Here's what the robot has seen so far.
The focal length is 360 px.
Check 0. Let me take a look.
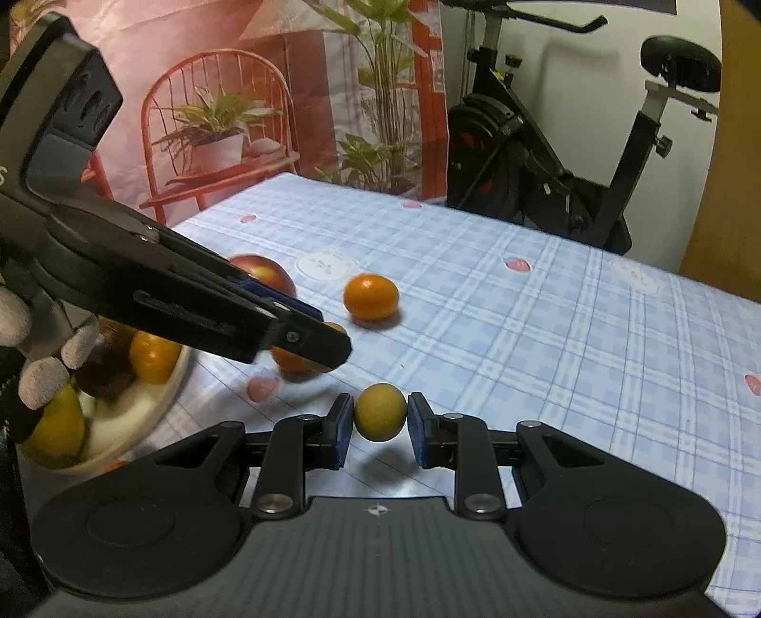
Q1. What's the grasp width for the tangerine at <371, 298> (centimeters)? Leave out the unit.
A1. 4.1

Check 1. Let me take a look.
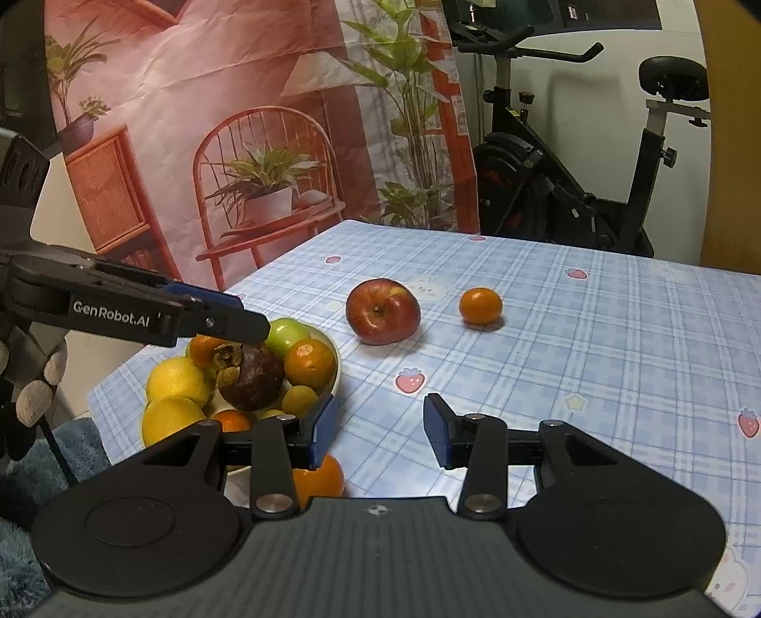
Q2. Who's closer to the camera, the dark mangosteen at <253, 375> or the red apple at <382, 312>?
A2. dark mangosteen

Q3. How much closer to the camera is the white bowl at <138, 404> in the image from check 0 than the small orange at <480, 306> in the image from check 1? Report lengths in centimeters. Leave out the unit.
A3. 10.4

